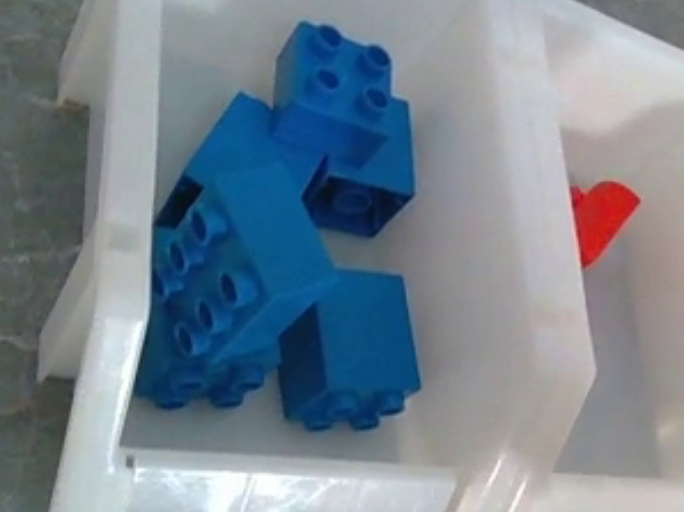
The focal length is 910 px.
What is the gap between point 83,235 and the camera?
28.1cm

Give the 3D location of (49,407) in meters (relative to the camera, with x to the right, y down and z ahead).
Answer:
(-0.078, 0.042, 0.256)

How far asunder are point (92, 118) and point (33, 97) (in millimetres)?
18

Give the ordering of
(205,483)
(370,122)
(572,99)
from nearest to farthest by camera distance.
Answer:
(205,483)
(370,122)
(572,99)

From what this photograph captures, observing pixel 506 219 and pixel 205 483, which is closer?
pixel 205 483

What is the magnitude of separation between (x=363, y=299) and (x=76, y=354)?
0.271ft

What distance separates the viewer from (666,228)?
367mm

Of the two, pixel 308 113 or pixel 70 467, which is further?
pixel 308 113

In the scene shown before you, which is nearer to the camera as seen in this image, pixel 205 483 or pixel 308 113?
pixel 205 483

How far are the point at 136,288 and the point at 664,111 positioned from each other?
0.790 feet

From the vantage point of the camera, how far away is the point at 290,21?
30.8cm

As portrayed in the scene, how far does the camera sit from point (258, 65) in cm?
32.1

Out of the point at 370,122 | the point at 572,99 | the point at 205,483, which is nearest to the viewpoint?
the point at 205,483

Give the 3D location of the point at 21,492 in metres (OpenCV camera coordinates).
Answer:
(-0.082, 0.062, 0.242)

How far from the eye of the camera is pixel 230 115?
0.285 metres

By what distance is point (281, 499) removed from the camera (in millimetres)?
229

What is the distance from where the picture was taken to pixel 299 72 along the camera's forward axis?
0.278m

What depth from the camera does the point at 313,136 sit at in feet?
0.936

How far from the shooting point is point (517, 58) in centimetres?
28.7

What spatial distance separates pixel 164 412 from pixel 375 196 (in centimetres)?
10.0

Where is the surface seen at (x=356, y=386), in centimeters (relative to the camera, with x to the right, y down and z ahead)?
(0.5, 3.8, 26.0)

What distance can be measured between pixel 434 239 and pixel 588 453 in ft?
0.355

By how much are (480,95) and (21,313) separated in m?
0.147
